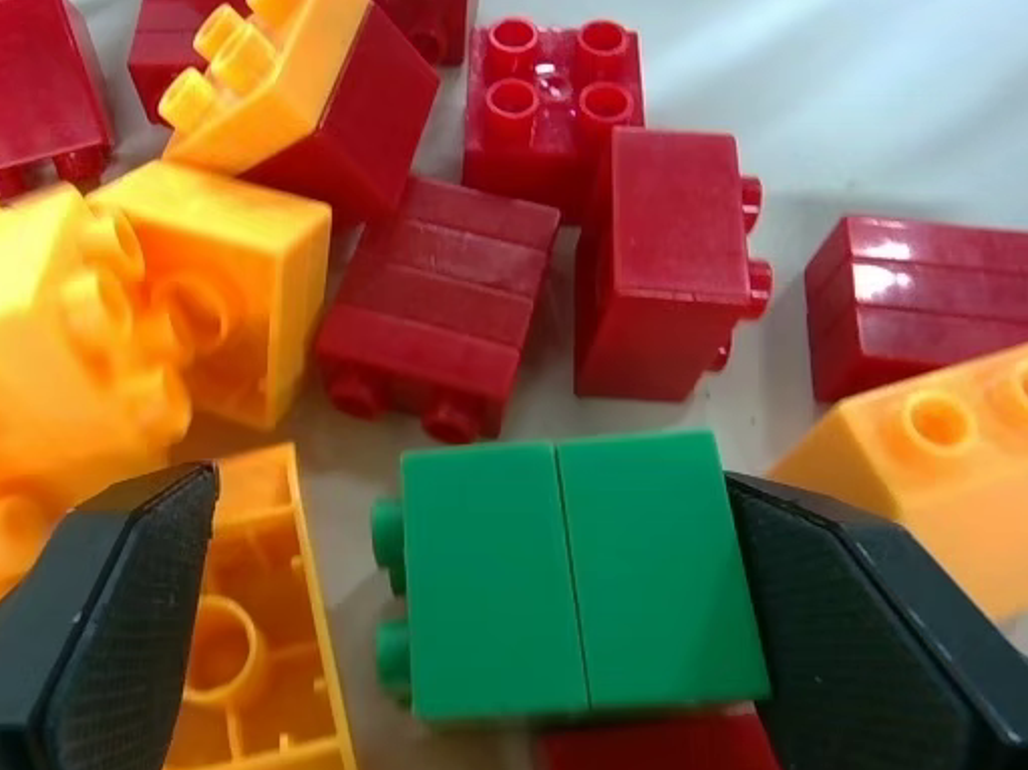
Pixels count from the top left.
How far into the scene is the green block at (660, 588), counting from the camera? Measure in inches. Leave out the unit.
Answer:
3.5
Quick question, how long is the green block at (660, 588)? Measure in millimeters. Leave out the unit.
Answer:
32
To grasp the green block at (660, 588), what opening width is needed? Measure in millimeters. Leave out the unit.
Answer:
19
